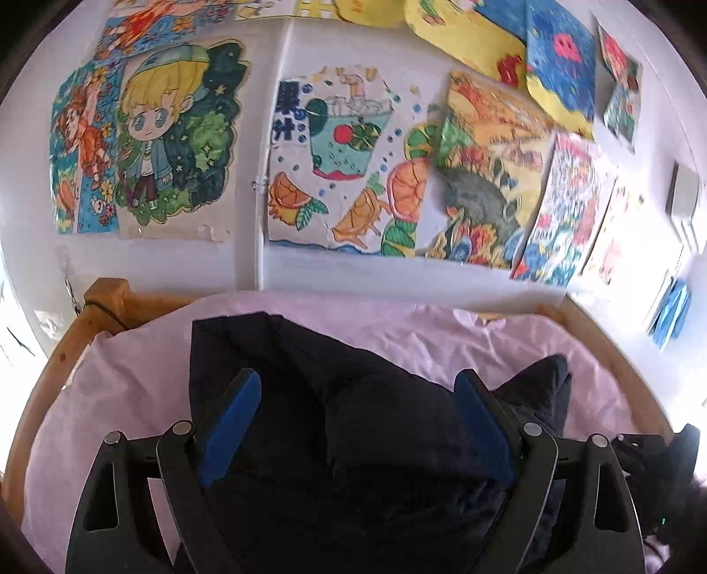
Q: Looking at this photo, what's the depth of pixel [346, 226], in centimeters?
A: 44.1 centimeters or so.
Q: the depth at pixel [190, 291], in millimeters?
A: About 477 millimeters from the camera.
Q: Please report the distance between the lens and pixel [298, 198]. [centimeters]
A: Around 40.3 centimeters.
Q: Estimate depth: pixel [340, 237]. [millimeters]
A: Roughly 452 millimeters from the viewpoint.
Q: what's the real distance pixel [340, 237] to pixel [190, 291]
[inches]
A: approx 12.7 inches
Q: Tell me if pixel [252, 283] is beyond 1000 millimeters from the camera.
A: No.
